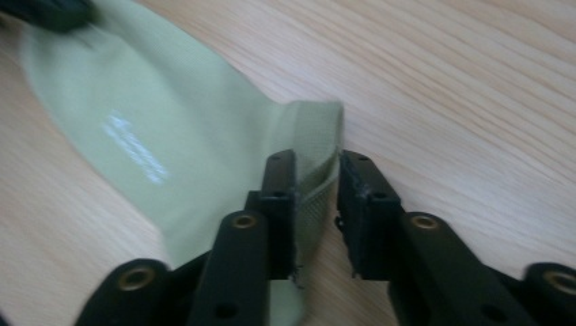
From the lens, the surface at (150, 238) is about 12.4 centimetres away.
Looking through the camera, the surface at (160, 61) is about 14.5 centimetres away.
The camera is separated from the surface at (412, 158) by 12.6 centimetres.
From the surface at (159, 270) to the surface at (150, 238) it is 7.3 centimetres.
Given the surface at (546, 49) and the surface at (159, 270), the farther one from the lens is the surface at (546, 49).
